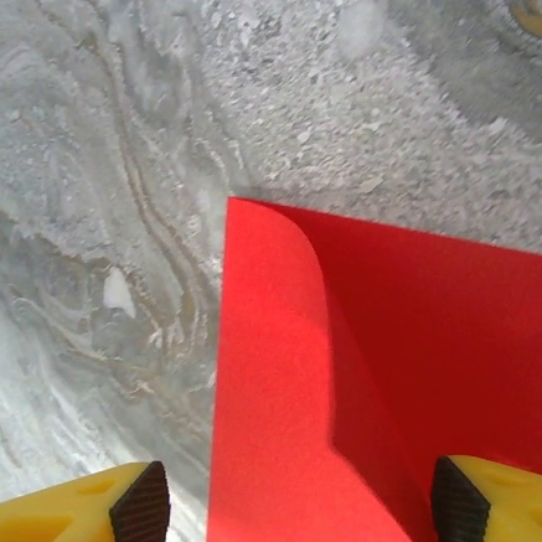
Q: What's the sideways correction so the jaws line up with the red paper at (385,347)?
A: My estimate is 0.020 m to the right.
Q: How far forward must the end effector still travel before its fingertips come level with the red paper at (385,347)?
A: Around 0.029 m to go.
